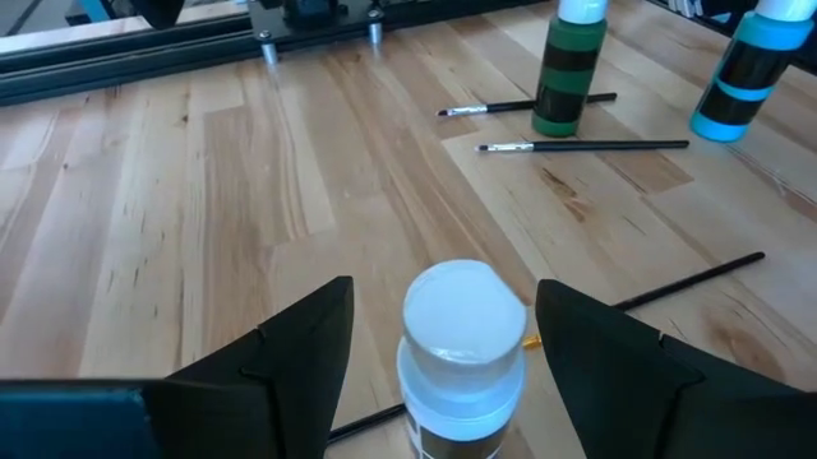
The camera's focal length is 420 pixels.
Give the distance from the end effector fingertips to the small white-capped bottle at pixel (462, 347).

about 25 millimeters

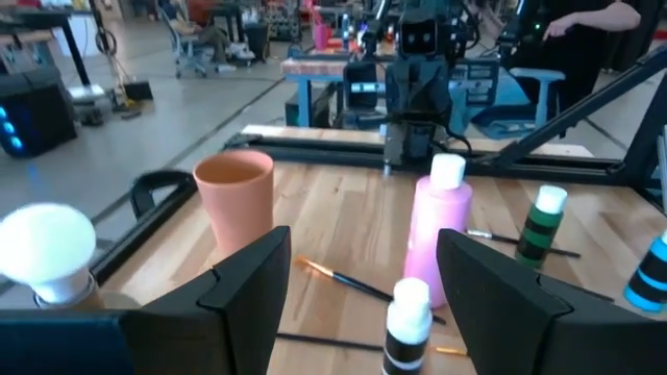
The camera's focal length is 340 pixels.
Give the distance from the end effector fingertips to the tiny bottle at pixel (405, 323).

about 162 millimeters

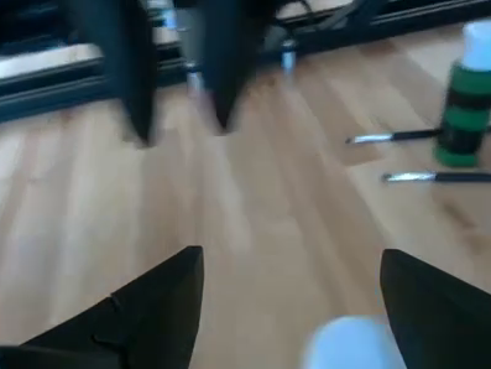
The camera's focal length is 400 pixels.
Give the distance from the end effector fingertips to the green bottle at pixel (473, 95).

about 219 millimeters

